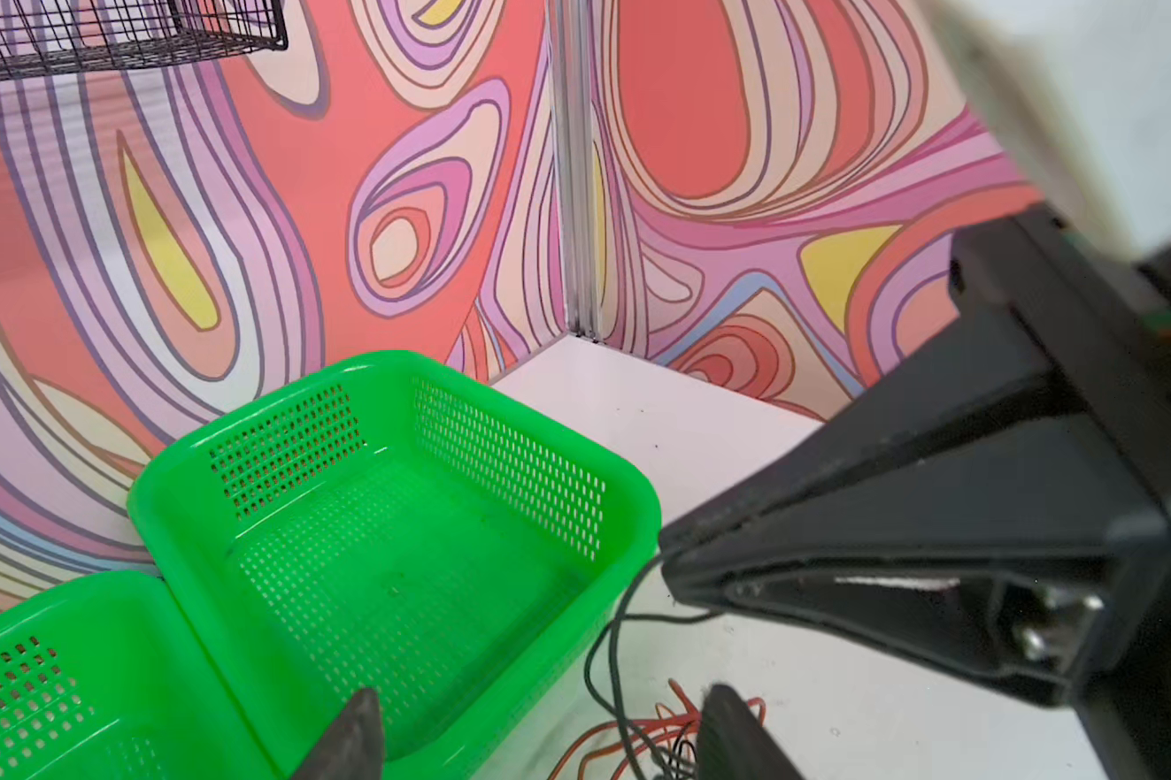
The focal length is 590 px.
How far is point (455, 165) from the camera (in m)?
0.645
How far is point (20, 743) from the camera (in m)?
0.373
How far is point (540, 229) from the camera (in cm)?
76.5
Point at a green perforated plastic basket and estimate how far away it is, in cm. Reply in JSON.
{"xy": [390, 536], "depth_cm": 52.1}
